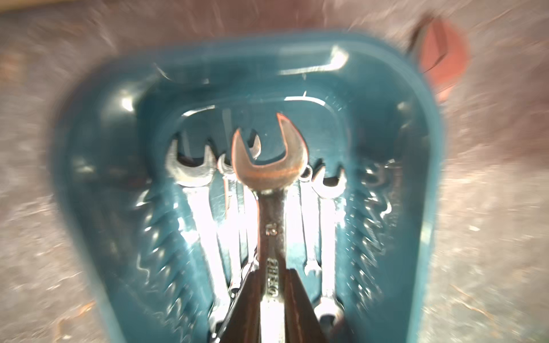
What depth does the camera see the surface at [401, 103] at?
Maybe 8.7 centimeters.

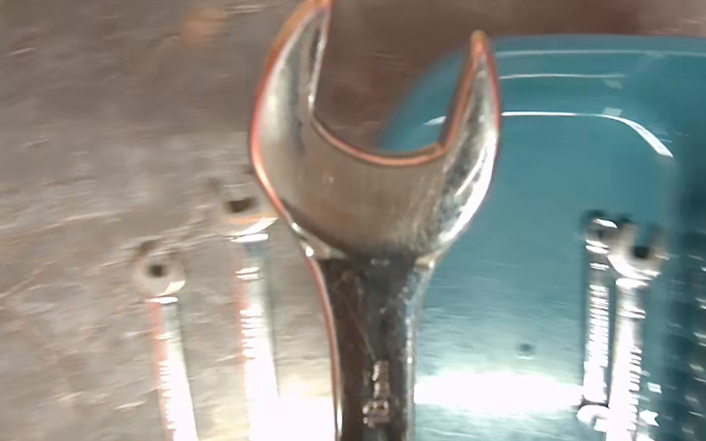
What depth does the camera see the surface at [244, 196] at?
Maybe 21.9 centimeters.

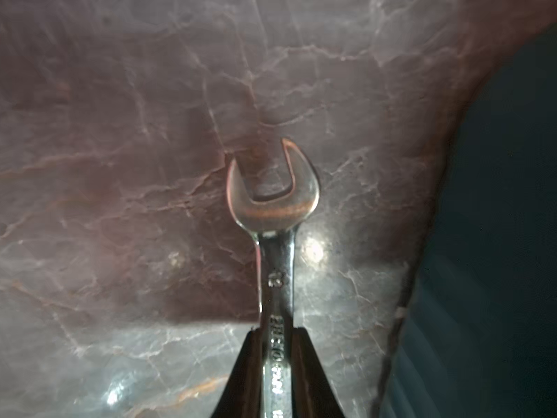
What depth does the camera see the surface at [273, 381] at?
Maybe 8.6 centimeters.

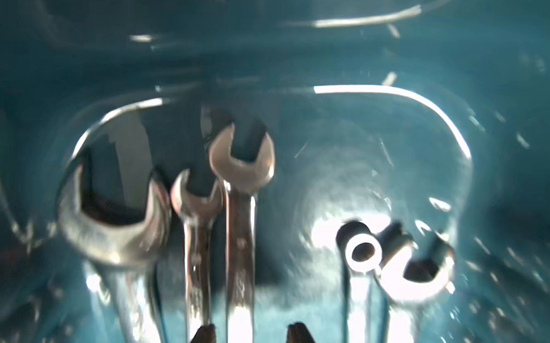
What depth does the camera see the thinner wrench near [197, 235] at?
Maybe 9.0 centimeters.

